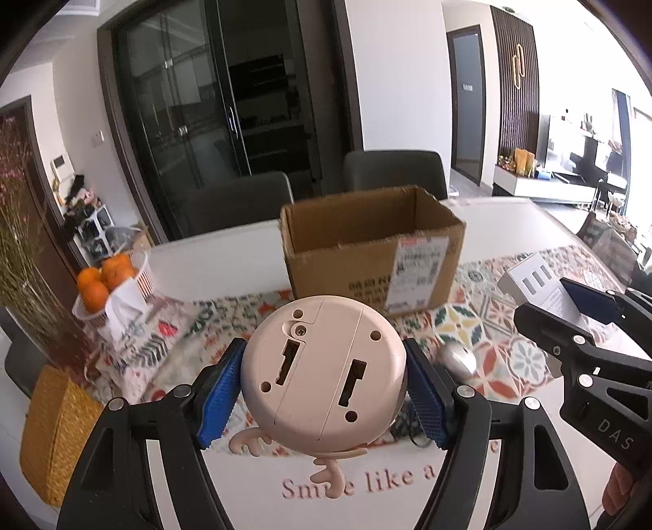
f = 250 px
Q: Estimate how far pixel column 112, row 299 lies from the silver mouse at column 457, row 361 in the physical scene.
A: 50.9 centimetres
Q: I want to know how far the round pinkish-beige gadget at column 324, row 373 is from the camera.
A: 8.9 centimetres
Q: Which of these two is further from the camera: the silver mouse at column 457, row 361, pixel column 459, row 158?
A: Pixel column 459, row 158
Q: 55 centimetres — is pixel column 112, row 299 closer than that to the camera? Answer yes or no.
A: Yes
